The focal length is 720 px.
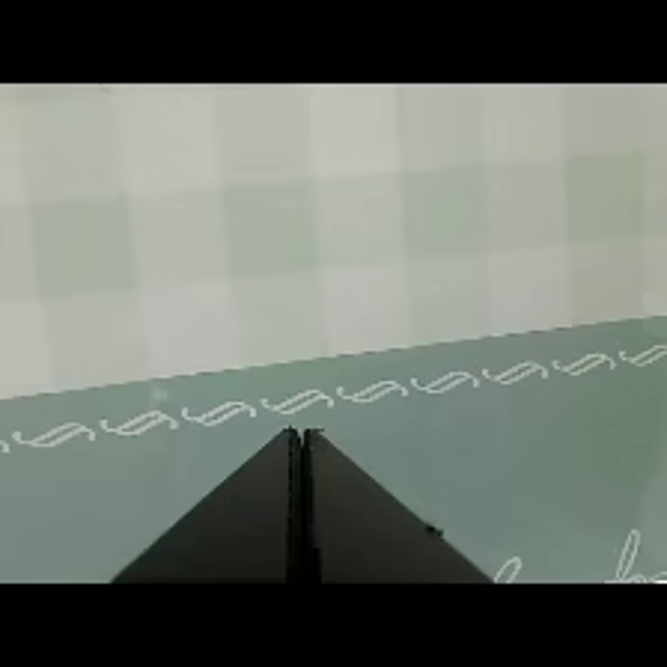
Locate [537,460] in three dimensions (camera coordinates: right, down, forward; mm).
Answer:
(111, 57, 352)

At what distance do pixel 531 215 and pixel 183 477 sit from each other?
0.659ft

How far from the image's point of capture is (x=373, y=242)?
1.058 ft

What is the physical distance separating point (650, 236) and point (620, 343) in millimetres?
54

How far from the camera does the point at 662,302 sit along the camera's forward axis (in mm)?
353

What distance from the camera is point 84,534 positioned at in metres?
0.32

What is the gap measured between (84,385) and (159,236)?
0.235 feet

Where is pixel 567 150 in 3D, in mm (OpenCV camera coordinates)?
(119, -91, 333)

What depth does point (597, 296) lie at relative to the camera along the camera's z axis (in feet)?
1.14

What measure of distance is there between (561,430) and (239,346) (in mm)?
164

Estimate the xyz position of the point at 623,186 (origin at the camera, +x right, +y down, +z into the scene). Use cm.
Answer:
(14.9, -7.6, 34.1)

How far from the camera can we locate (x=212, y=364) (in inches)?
12.45

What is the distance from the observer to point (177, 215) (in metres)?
0.30

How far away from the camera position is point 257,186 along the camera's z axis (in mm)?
309

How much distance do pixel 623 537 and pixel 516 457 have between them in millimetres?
76

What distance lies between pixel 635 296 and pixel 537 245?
0.192 ft

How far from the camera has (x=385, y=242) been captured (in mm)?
323

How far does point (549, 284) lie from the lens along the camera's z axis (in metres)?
0.34
